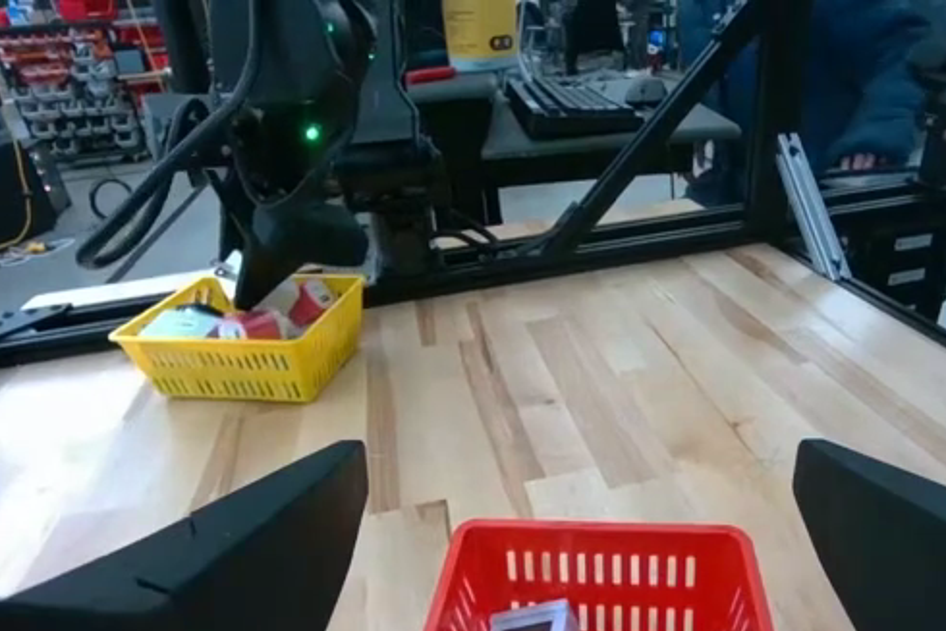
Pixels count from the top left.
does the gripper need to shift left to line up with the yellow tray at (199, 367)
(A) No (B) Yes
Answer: B
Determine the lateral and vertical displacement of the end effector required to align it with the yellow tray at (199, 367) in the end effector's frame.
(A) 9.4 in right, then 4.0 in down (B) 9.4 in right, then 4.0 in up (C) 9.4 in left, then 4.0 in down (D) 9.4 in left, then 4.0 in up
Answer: C
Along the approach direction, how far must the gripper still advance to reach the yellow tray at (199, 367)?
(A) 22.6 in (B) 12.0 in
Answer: B
